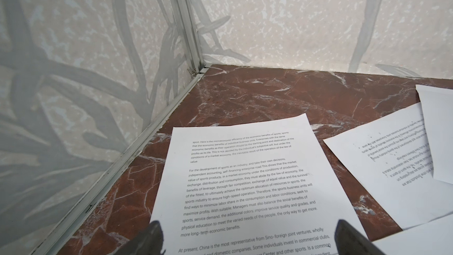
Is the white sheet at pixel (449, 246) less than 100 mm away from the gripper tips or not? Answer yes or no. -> No
